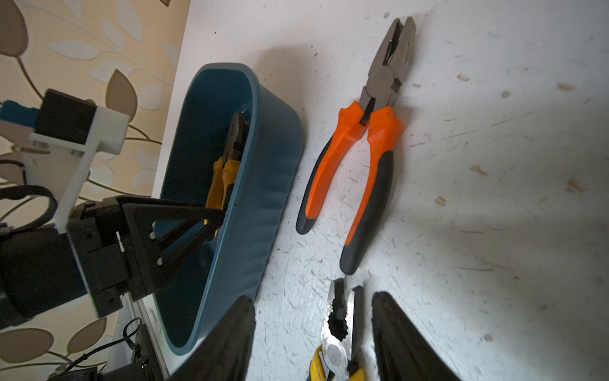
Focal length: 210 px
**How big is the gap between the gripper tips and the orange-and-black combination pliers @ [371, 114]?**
approximately 11.4 cm

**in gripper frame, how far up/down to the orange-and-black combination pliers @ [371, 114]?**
up by 6.5 cm

